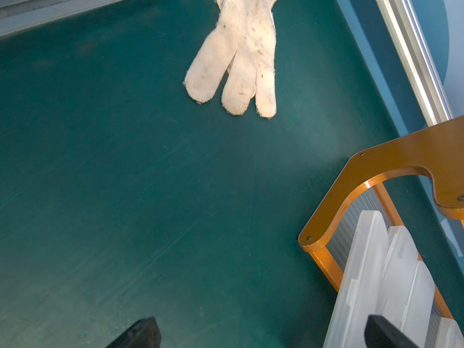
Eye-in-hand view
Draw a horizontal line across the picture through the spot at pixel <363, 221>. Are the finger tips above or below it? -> The finger tips appear below the spot at pixel <363, 221> in the picture.
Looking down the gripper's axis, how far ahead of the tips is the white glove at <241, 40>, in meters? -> The along-axis distance from the fingertips to the white glove at <241, 40> works out to 0.220 m.
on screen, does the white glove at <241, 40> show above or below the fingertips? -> In the photo, the white glove at <241, 40> is above the fingertips.
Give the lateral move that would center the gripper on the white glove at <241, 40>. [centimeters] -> The TCP must translate sideways to align with the white glove at <241, 40>, by 2.3 cm to the left.
